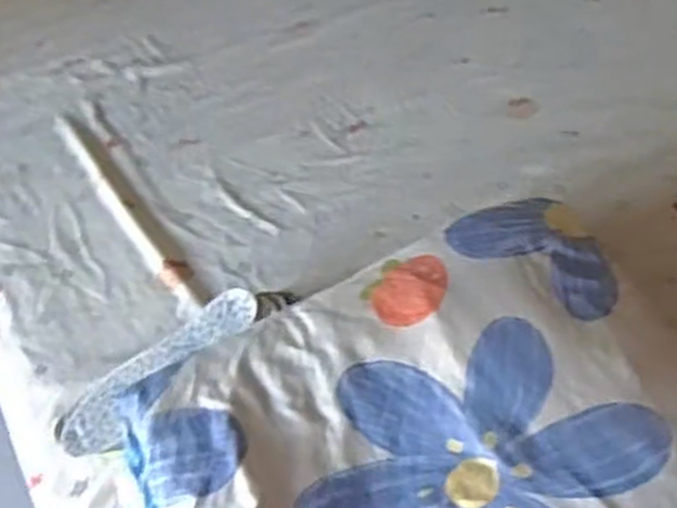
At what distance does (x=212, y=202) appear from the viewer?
125.7 centimetres

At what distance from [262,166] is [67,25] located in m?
0.485

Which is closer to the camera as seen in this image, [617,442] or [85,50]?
[617,442]

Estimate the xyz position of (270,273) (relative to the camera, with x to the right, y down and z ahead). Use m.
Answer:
(-0.085, 0.025, 1.176)

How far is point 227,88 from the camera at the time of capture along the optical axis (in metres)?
1.388

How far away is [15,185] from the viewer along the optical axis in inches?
53.07

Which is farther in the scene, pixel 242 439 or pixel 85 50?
pixel 85 50

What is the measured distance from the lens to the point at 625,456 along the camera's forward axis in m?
0.741

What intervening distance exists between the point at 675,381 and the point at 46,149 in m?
0.999

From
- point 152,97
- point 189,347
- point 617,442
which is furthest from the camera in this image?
point 152,97

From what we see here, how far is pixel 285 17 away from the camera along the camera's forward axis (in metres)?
1.476

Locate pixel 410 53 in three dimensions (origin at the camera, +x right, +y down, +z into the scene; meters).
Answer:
(0.119, -0.328, 1.376)

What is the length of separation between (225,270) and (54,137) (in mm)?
399

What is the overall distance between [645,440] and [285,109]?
2.611 ft

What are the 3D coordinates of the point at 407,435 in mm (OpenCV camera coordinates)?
(70, 176, 844)

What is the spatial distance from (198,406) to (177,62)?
0.720m

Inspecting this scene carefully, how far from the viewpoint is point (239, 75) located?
140.5cm

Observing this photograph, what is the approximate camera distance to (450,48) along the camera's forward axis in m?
1.369

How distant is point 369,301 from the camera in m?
0.939

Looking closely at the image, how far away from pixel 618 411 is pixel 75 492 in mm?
625

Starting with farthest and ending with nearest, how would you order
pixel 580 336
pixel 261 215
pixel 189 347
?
pixel 261 215 > pixel 189 347 > pixel 580 336

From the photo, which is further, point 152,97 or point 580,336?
point 152,97

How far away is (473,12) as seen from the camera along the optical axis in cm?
141.2
